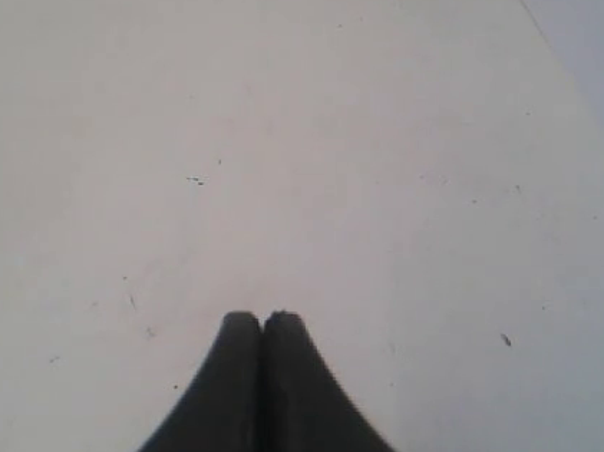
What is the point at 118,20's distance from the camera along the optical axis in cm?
40.8

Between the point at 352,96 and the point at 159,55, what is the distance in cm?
11.2

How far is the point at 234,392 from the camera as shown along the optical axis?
90 millimetres

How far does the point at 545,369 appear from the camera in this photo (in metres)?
0.26

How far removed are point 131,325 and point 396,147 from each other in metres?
0.15

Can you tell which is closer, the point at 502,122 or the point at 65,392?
the point at 65,392

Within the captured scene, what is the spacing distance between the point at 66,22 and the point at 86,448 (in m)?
0.26

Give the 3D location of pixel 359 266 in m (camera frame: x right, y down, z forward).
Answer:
(0.023, 0.016, 0.291)

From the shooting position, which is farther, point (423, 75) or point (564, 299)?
point (423, 75)

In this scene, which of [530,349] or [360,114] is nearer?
[530,349]

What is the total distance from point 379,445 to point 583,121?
30.0 cm

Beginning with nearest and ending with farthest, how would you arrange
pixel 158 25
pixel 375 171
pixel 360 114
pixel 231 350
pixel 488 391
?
pixel 231 350 < pixel 488 391 < pixel 375 171 < pixel 360 114 < pixel 158 25

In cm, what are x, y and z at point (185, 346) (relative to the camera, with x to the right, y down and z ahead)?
(-4.4, 4.6, 27.0)

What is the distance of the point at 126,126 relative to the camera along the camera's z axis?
0.35m

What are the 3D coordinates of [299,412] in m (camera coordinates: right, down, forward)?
(0.000, 0.022, 0.087)

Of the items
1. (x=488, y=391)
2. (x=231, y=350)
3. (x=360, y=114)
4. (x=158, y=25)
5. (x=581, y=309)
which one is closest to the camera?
(x=231, y=350)

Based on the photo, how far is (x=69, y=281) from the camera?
28.8 cm

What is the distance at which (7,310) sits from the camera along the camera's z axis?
280 mm

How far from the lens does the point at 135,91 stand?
1.194 feet

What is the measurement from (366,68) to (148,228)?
148 mm

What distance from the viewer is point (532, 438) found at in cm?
24.9

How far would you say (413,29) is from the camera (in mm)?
393

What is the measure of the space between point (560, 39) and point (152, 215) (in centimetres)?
23.7
